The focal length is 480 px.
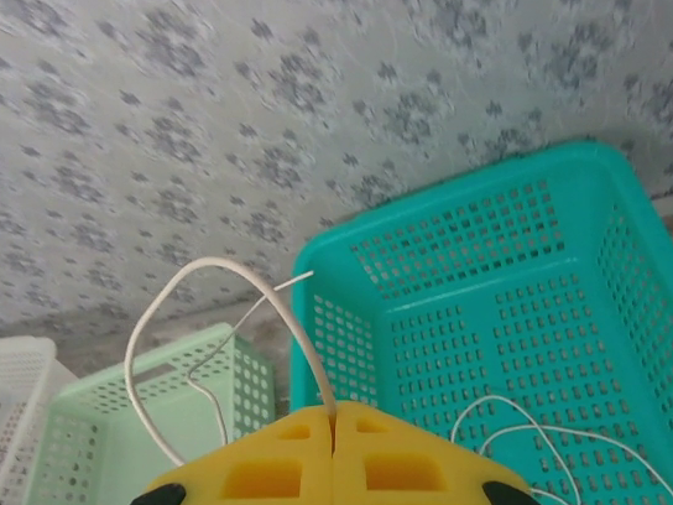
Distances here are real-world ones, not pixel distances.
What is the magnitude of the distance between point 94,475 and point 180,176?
0.362 meters

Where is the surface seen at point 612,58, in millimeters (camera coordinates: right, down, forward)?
(181, -127, 315)

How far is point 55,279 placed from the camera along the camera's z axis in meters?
0.565

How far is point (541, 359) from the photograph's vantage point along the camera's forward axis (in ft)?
1.269

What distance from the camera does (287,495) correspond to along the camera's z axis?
0.072m

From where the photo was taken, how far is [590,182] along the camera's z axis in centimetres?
34.7

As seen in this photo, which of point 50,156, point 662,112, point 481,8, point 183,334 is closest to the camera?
point 481,8

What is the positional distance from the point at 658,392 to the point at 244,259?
0.383m

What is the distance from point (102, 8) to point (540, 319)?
391 mm

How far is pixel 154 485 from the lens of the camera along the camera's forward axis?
0.064 meters

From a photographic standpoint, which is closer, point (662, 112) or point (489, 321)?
point (662, 112)

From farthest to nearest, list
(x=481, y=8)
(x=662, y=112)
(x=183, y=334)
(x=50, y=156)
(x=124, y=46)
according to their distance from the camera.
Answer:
1. (x=183, y=334)
2. (x=50, y=156)
3. (x=662, y=112)
4. (x=124, y=46)
5. (x=481, y=8)

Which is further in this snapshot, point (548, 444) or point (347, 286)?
point (347, 286)

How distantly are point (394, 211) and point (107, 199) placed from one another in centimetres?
26.5

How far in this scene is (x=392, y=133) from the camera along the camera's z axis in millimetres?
371

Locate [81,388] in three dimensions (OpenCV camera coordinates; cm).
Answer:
(-27.4, 14.5, 51.1)

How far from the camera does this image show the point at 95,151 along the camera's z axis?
1.283 ft

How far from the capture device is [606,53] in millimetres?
312

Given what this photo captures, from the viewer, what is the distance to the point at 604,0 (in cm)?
28.4

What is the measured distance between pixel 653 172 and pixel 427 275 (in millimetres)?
205

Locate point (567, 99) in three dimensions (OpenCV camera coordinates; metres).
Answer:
(0.164, -0.109, 0.343)

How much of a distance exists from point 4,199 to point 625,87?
0.527 metres

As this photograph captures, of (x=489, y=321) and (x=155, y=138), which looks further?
(x=489, y=321)
